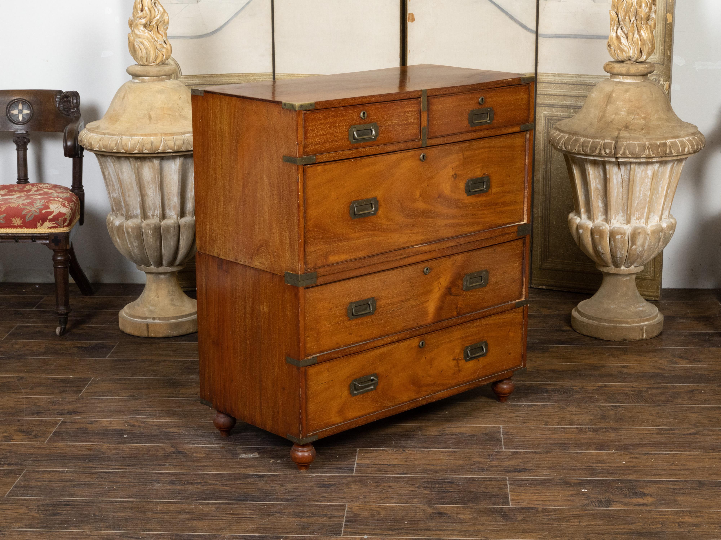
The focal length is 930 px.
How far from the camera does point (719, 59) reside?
4.16 meters

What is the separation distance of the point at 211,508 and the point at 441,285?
0.98 meters

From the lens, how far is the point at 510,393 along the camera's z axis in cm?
323

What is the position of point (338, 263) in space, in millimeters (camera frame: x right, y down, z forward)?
(-61, -20, 2623)

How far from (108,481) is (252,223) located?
86cm

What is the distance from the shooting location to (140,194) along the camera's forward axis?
3.72 m

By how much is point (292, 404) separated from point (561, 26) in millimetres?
2354

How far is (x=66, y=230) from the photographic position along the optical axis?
3.79 metres

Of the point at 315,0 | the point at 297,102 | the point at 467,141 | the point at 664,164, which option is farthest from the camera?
the point at 315,0

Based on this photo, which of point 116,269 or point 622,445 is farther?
point 116,269

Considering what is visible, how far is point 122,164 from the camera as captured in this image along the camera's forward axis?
12.0 ft

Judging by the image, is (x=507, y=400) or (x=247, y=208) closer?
(x=247, y=208)

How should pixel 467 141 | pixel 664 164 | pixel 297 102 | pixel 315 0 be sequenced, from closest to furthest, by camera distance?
pixel 297 102, pixel 467 141, pixel 664 164, pixel 315 0

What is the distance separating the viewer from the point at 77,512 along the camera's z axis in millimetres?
2516

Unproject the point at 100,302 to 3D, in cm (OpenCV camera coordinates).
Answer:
(-121, 15, 430)

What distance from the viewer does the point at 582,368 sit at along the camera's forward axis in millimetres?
3508

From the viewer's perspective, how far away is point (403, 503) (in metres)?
2.56

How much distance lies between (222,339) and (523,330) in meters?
1.05

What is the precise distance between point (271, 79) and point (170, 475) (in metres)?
2.20

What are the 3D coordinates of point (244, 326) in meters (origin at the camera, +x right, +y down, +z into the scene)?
(-0.35, 0.17, 2.76)

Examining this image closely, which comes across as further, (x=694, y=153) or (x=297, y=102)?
(x=694, y=153)

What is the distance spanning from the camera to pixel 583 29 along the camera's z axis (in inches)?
162

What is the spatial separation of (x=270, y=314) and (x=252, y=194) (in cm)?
35
